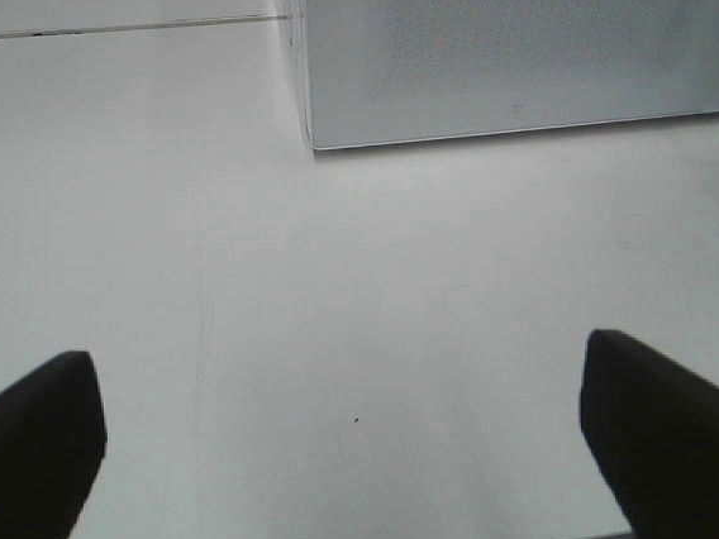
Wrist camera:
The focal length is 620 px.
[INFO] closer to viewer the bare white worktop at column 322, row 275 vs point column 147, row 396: point column 147, row 396
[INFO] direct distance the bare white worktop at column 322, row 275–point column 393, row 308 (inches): 2.3
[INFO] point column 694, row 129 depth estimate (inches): 22.0
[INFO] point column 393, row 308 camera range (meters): 0.438
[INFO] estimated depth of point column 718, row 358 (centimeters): 41.5
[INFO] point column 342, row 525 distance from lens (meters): 0.348
